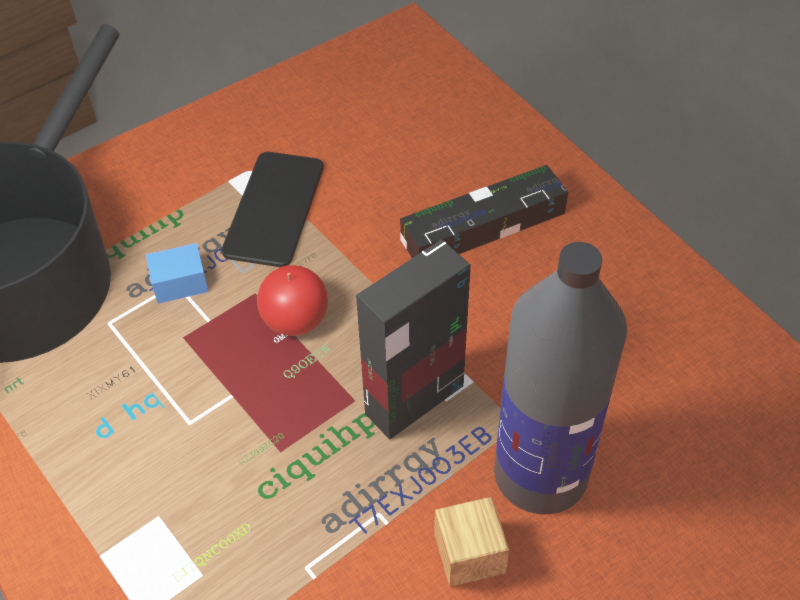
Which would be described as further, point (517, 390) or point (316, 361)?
point (316, 361)

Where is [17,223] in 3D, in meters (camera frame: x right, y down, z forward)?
(-0.422, -0.084, 1.201)

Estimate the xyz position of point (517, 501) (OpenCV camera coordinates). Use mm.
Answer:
(106, 182, 981)

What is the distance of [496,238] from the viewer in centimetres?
117.9

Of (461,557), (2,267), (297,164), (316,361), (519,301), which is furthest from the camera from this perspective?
(297,164)

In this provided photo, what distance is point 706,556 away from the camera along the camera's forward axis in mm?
958

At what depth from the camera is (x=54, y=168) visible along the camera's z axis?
3.706 ft

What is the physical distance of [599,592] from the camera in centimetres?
93.9

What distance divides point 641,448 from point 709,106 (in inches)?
61.08

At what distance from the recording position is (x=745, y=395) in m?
1.058

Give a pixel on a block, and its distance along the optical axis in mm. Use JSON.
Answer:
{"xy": [471, 541], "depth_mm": 915}

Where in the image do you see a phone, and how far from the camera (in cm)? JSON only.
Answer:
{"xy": [273, 209], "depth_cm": 120.2}

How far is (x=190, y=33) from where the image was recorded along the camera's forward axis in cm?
257.2

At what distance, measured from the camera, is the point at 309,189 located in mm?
1220

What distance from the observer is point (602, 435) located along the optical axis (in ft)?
3.389

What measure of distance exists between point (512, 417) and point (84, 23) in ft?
6.732

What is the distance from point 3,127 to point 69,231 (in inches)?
46.13

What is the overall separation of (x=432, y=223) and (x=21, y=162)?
0.435 metres

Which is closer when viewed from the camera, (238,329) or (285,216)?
(238,329)
